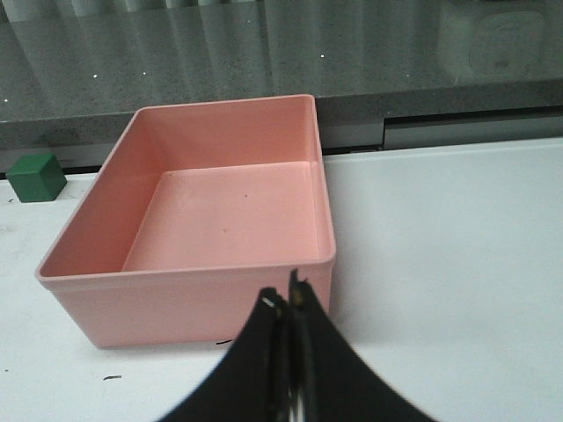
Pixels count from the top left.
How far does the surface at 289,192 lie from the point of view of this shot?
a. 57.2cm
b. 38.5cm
a.
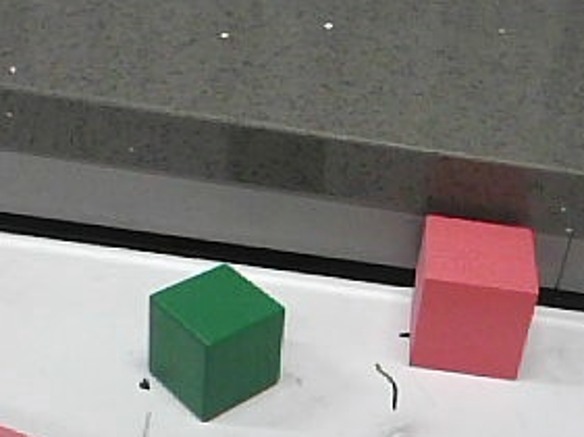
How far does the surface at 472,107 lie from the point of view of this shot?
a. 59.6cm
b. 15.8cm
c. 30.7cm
a.
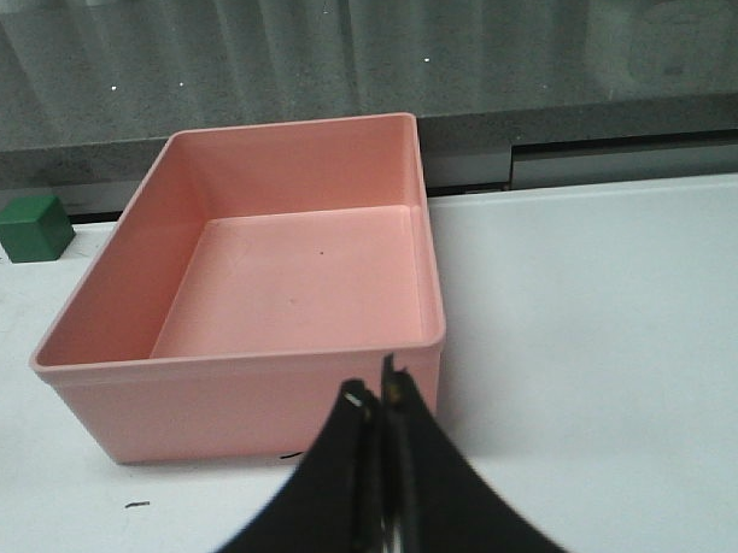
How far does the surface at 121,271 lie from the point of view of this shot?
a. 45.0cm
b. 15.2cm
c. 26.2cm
a.
